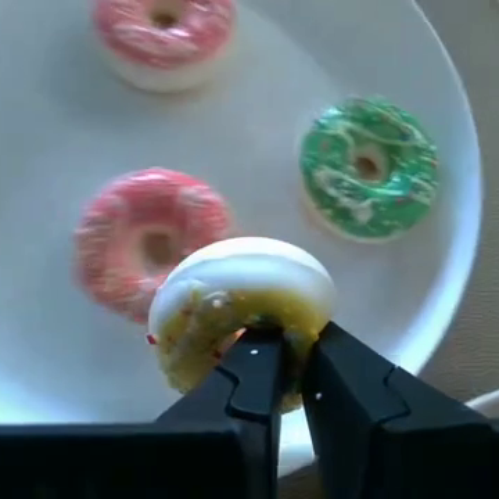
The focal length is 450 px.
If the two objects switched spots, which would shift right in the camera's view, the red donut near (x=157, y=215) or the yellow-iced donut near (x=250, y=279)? the red donut
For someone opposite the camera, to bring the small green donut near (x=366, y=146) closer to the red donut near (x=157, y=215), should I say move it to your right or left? right
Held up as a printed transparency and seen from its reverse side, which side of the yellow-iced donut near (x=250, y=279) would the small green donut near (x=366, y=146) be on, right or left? left
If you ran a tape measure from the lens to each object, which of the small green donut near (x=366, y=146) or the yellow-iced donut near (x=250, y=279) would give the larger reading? the small green donut
